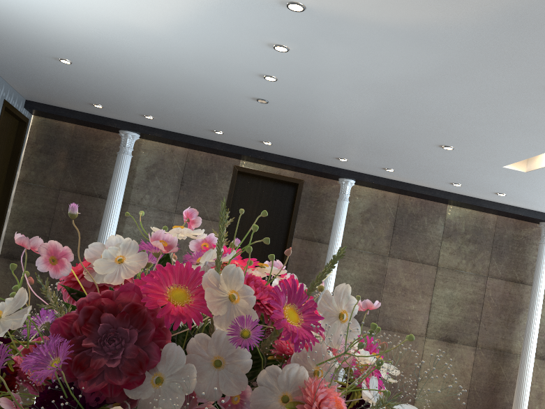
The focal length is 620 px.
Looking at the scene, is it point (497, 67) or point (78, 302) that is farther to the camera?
point (497, 67)

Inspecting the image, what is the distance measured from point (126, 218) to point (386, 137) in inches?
149

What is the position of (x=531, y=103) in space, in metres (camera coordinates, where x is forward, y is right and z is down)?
(4.46, 1.87, -0.73)

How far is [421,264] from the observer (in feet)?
28.3

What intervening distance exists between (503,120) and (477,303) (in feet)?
14.4

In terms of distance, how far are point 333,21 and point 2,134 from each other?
5222 mm

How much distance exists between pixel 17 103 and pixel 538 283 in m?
7.22

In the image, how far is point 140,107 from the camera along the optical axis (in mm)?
7005

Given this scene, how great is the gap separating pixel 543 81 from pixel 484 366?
564 cm

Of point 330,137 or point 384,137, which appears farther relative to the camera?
point 330,137

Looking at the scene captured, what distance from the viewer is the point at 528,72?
393 centimetres

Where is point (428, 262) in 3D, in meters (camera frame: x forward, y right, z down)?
(8.65, 2.20, 0.81)

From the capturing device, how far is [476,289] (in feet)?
28.5

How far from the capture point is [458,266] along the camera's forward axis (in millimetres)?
8687

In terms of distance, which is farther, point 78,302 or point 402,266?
point 402,266

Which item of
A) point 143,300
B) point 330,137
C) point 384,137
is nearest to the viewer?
point 143,300

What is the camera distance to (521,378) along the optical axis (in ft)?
27.4

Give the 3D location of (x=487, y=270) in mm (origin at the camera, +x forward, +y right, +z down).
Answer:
(8729, 3059, 939)

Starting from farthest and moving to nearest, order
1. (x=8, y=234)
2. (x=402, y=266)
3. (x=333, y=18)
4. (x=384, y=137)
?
1. (x=402, y=266)
2. (x=8, y=234)
3. (x=384, y=137)
4. (x=333, y=18)

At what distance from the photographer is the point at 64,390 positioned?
55cm

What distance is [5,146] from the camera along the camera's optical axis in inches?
304

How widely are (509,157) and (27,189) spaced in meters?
5.92

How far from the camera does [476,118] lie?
16.5 feet
